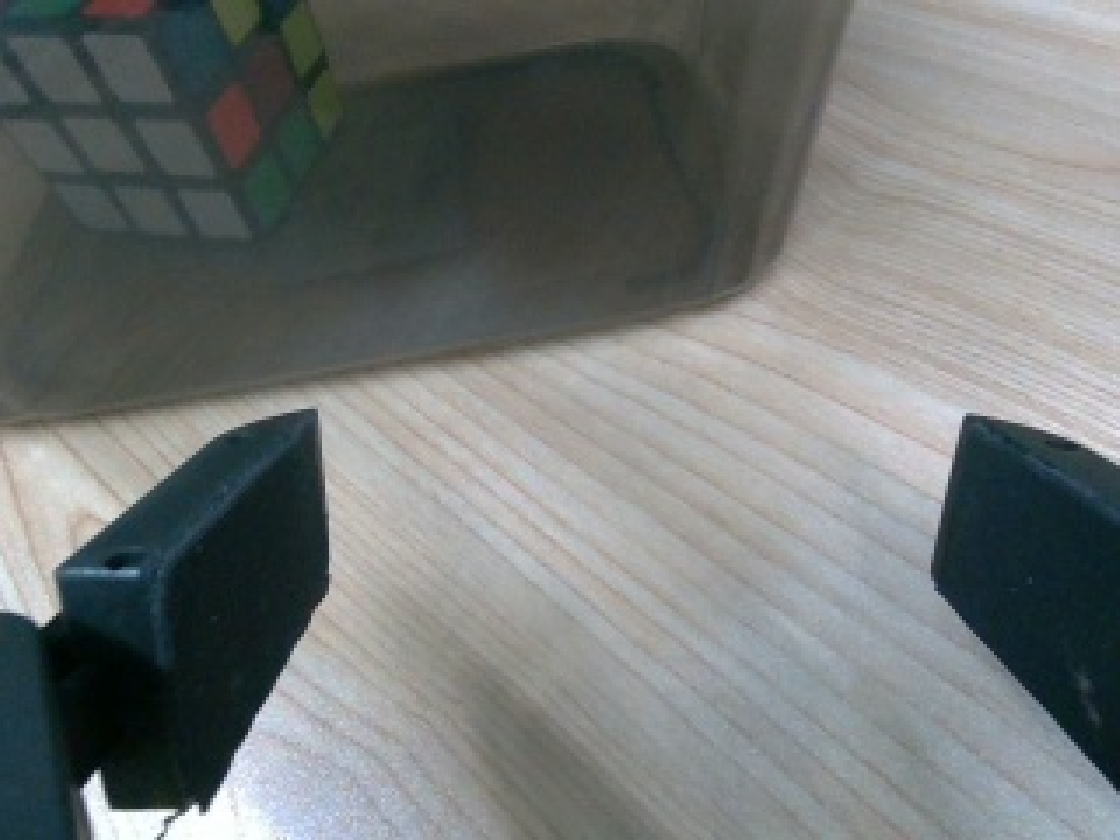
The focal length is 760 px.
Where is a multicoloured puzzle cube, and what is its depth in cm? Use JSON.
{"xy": [162, 99], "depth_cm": 10.7}
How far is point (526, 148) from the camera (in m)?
0.122
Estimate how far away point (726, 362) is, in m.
0.158
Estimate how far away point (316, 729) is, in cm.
12.2
